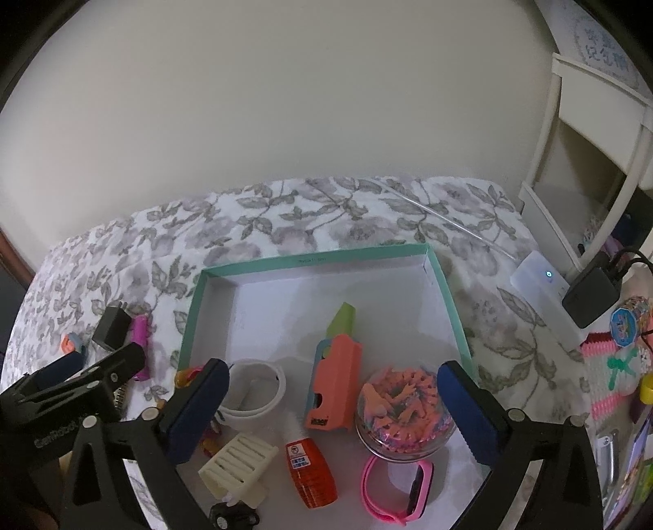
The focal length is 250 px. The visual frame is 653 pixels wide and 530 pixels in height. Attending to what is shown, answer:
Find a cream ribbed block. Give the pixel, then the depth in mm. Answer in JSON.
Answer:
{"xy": [239, 460], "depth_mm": 123}

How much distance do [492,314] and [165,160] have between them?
1.714ft

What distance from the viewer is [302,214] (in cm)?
30.8

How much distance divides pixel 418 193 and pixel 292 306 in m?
0.23

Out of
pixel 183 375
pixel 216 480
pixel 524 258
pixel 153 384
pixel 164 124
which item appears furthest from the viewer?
pixel 164 124

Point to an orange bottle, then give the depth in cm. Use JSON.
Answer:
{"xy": [309, 468], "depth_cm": 13.3}

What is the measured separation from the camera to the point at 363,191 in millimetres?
324

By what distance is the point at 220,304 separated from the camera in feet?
0.78

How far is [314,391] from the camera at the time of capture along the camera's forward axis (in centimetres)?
16.5

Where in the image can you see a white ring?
(253, 391)

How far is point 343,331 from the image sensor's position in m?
0.18

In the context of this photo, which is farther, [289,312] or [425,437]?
[289,312]

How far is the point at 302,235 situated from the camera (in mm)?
284

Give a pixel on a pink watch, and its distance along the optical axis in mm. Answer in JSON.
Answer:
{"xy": [403, 493], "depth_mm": 129}

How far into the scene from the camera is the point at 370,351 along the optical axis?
0.649 feet

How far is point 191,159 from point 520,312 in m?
0.51

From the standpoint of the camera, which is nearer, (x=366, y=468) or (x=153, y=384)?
(x=366, y=468)

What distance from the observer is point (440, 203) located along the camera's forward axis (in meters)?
0.30

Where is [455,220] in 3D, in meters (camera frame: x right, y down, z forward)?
(0.157, -0.084, 0.283)

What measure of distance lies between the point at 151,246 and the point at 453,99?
1.643 feet

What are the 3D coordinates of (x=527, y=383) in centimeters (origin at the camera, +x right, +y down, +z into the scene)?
(17.8, 8.7, 16.3)
